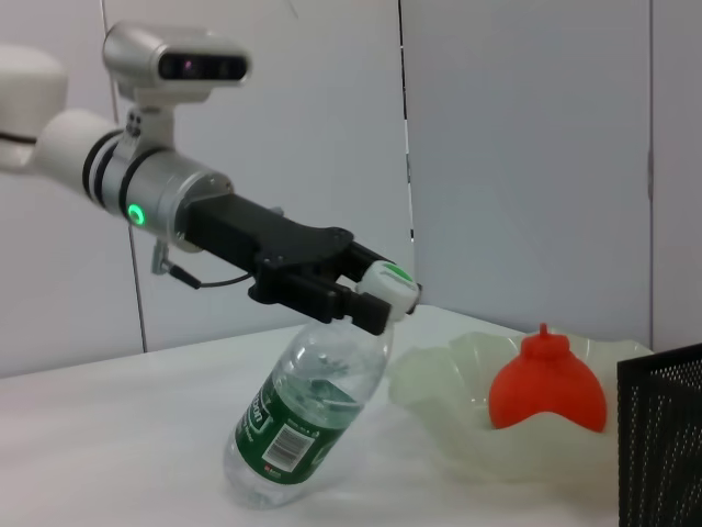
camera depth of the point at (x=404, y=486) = 17.6 inches.
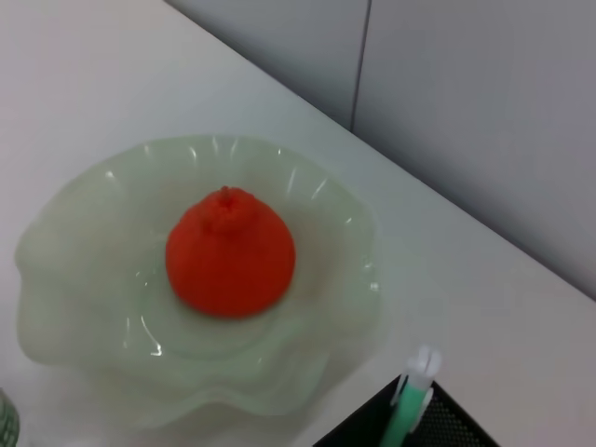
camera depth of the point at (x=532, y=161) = 16.6 inches.
